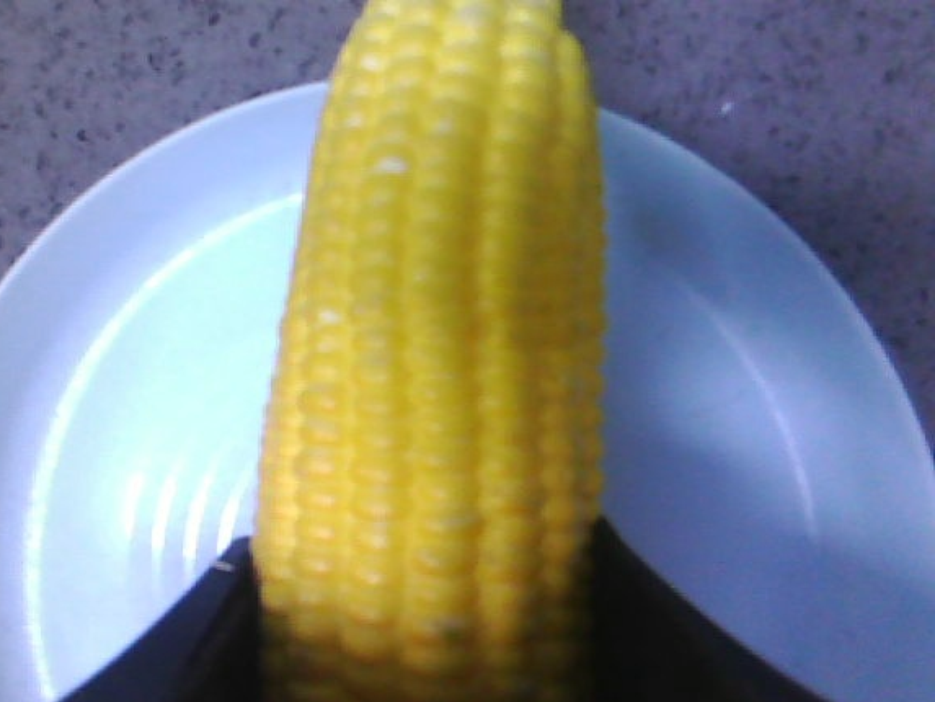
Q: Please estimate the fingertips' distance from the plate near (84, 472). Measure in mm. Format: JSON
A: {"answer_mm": 85}
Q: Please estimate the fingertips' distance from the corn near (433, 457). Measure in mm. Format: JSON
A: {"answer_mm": 31}
